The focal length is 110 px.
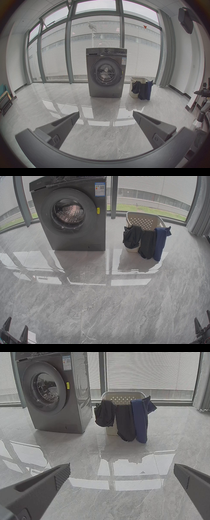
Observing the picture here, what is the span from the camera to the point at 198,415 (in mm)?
1170

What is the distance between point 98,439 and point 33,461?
0.579m

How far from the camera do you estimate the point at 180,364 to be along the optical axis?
1147mm

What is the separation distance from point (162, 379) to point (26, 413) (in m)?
2.139

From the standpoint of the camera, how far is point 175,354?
3.512 ft

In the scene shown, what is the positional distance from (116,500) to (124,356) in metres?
1.538

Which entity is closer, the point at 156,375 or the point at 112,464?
the point at 112,464

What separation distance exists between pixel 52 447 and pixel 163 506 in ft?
3.017

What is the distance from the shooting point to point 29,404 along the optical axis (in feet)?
3.214

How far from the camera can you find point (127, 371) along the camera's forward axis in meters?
1.337

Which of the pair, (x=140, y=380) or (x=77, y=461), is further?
(x=140, y=380)

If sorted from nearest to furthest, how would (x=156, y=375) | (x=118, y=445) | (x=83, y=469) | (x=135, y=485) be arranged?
(x=135, y=485), (x=83, y=469), (x=118, y=445), (x=156, y=375)

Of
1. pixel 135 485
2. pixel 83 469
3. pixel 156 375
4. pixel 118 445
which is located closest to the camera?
pixel 135 485

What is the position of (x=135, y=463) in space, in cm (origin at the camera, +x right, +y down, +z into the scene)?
(20.9, 20.2, 77.8)

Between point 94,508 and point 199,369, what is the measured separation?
2.012m

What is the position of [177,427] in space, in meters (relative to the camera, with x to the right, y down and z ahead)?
(0.760, -0.058, 1.039)

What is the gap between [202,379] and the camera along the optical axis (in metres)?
1.011

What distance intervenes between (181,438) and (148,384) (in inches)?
36.45

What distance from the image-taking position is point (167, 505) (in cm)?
52.4

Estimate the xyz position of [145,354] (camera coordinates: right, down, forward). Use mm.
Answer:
(517, -1054, 1155)

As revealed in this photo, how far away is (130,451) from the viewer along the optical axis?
0.877 metres

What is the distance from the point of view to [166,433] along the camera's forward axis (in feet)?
3.258

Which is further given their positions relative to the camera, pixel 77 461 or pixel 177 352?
pixel 177 352
